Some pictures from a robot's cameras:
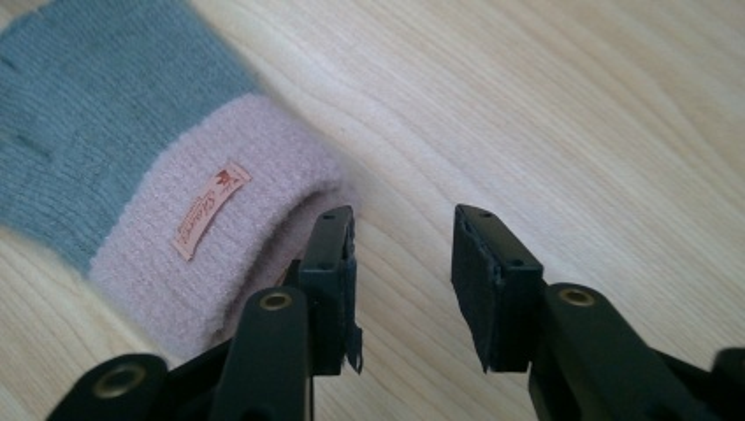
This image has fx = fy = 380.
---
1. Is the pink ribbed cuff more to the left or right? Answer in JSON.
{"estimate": "left"}
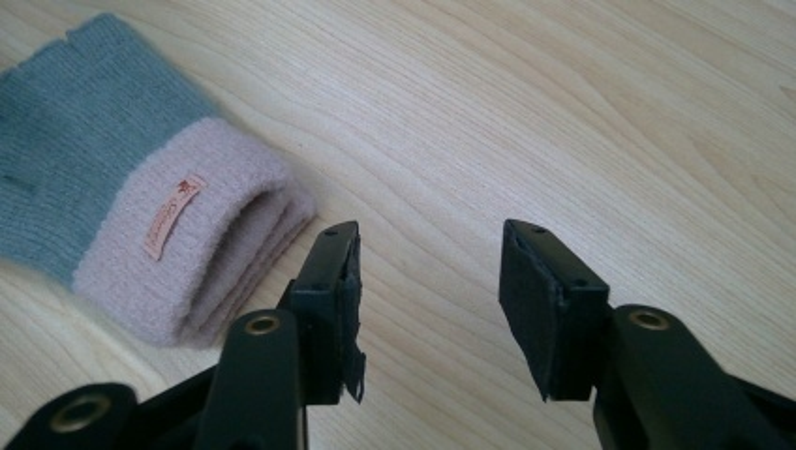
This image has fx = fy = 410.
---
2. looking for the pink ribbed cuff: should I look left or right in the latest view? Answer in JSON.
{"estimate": "left"}
